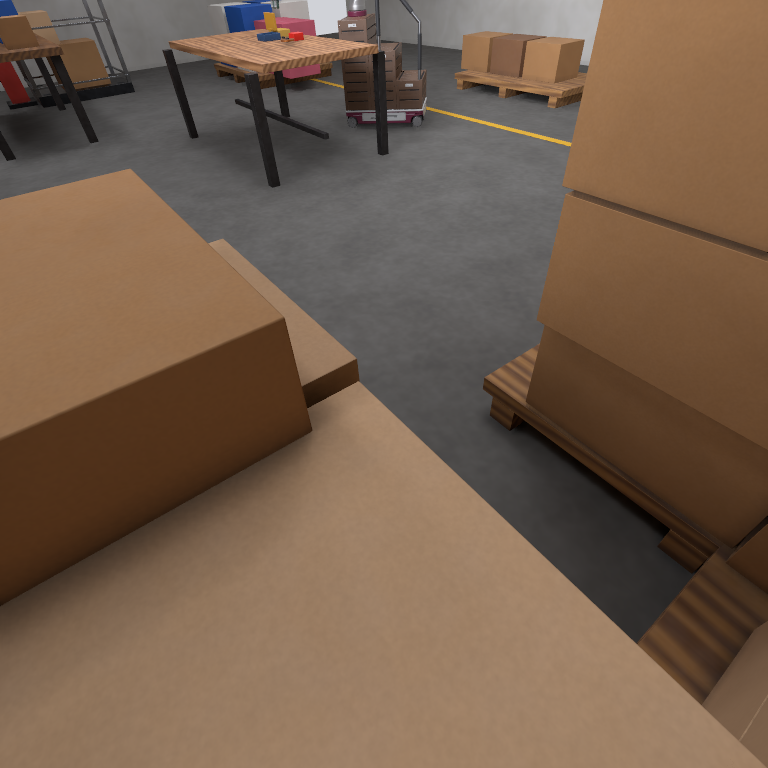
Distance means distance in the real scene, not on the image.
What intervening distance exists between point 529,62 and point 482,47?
737 millimetres

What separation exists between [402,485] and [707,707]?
35.42 inches

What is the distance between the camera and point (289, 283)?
2415 millimetres

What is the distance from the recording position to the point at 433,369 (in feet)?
6.108

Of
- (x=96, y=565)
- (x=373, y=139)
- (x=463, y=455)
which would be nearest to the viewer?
(x=96, y=565)

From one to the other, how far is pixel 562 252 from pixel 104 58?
9.788 metres

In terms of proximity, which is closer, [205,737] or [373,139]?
[205,737]

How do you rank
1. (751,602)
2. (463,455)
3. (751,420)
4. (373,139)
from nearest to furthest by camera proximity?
(751,420) < (751,602) < (463,455) < (373,139)

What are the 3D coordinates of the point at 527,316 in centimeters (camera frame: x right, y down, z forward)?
(67.6, -31.8, 209.6)

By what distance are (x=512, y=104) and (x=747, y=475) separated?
16.942ft

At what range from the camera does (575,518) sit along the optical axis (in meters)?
1.350

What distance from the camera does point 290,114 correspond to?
5077mm

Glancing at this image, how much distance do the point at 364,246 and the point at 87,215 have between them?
226.2 cm

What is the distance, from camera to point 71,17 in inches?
277.99

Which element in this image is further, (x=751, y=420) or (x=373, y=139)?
(x=373, y=139)

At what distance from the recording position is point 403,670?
0.970 feet

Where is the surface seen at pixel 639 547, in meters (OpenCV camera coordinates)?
(0.733, 0.469, 1.276)

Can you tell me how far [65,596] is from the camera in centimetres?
34.2

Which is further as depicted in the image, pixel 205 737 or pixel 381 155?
pixel 381 155

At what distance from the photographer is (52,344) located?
34.1 cm

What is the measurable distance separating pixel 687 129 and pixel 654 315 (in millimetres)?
349

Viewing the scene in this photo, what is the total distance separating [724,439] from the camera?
989 mm

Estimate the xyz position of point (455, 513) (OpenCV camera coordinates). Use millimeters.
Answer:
(60, 110, 376)
